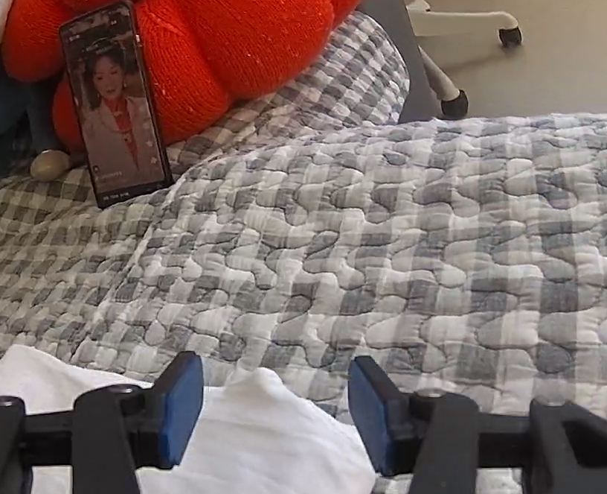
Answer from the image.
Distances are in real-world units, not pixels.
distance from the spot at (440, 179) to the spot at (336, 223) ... 2.5 inches
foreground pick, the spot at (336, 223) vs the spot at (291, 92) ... the spot at (336, 223)
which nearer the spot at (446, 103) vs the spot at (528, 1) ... the spot at (446, 103)
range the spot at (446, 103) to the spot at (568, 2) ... 24.9 inches
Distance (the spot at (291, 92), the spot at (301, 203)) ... 8.6 inches
